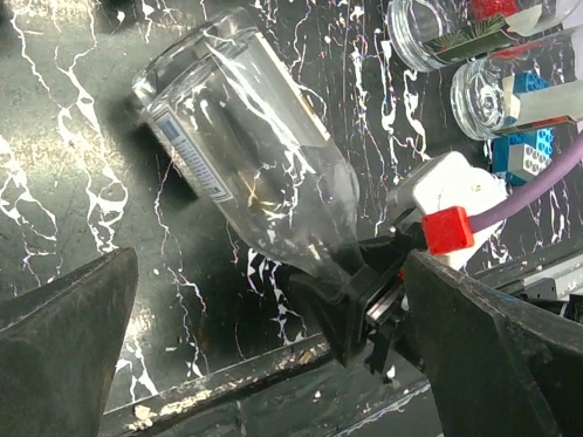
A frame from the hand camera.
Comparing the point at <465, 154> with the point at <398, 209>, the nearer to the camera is the point at <398, 209>.
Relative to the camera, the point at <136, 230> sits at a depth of 305 mm.
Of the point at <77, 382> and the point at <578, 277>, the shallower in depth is the point at <77, 382>.
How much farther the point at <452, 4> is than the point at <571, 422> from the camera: 344 mm.
